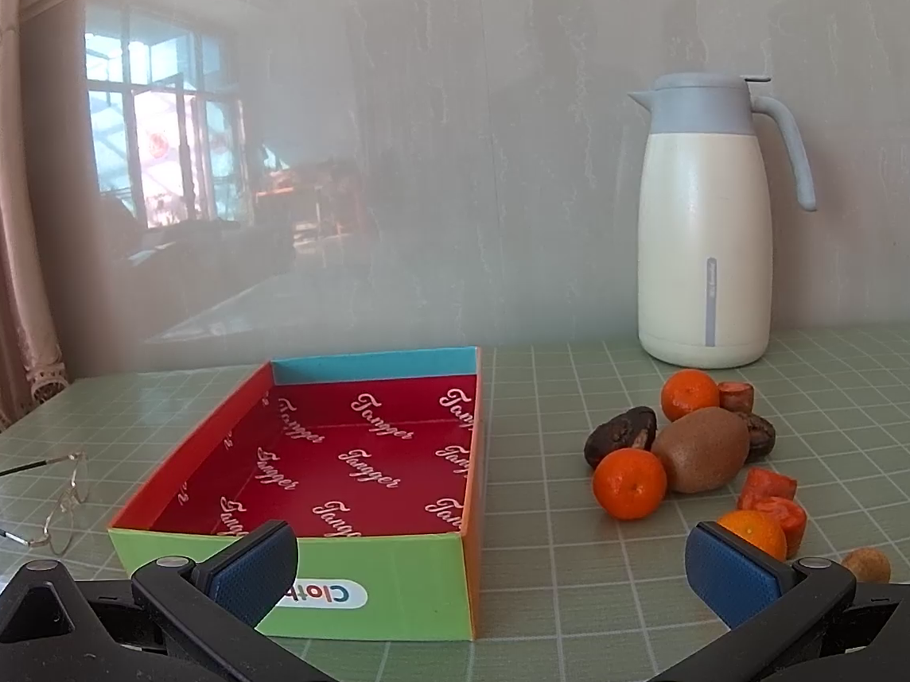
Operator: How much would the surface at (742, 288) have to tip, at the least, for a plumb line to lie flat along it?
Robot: 4 degrees
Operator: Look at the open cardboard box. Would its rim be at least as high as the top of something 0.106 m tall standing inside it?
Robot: nope
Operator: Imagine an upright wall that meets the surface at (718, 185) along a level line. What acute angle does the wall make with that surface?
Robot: 9 degrees
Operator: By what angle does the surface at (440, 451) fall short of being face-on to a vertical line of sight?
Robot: 1 degree
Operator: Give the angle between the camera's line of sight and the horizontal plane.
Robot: 17 degrees
